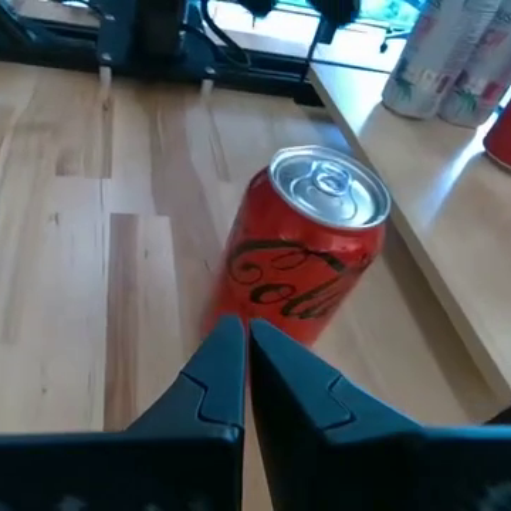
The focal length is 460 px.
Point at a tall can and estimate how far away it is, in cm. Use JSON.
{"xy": [432, 48], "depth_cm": 39.8}
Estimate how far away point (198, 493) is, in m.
0.04
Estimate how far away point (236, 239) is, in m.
0.21
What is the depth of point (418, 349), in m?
0.30
